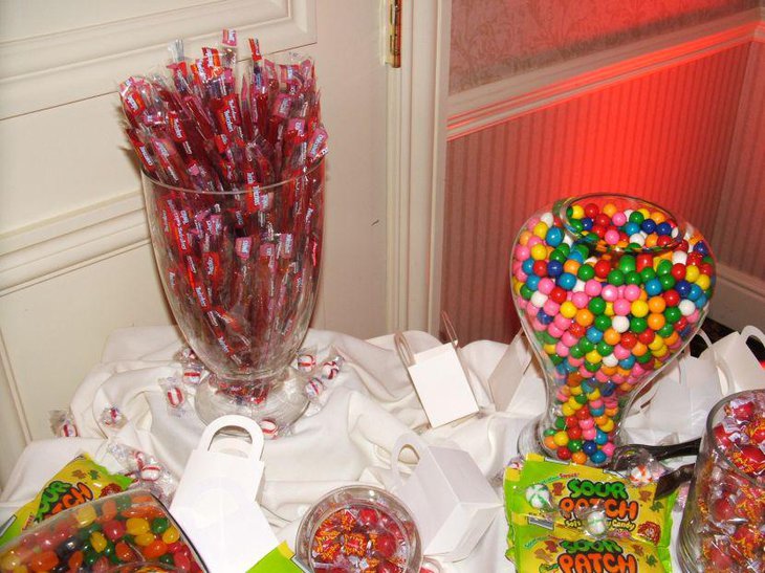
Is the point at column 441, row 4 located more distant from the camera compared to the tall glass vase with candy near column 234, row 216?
yes
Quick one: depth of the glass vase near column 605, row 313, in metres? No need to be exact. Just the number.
1.12
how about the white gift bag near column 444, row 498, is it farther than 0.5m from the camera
yes
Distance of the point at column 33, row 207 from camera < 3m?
yes
